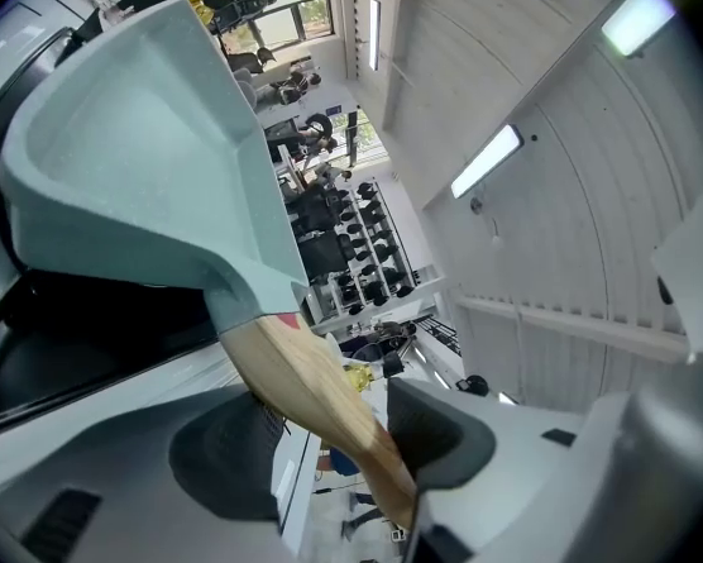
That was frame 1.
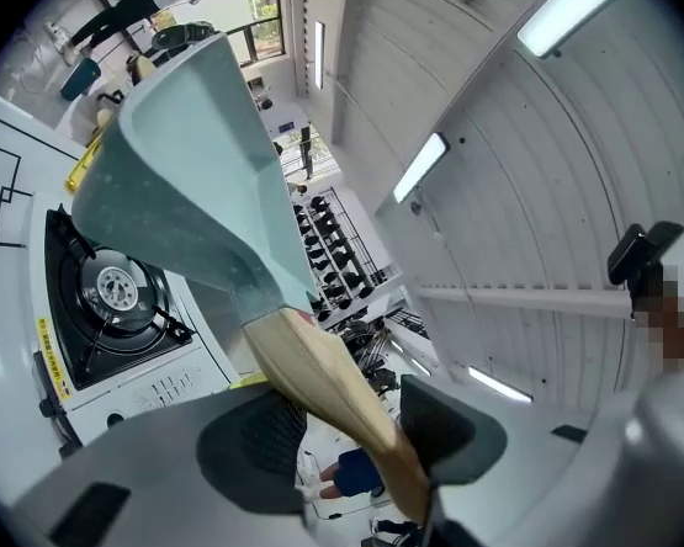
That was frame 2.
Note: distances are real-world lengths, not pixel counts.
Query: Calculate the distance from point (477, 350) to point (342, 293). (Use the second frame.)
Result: Looks like 2.69m.
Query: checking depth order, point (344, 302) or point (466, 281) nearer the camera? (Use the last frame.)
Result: Closer: point (466, 281)
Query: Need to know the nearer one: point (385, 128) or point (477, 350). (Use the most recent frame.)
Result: Point (385, 128).
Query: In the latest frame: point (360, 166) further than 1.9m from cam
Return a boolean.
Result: true
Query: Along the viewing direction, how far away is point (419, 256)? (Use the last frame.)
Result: Point (419, 256) sits about 3.34m away.
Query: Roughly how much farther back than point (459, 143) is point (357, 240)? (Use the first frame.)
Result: That's about 0.99m.
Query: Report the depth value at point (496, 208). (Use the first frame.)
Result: I'd say 1.99m.
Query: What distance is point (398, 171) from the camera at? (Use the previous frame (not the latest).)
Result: The depth is 3.70m.
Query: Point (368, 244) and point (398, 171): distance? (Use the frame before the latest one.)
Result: Around 1.98m.
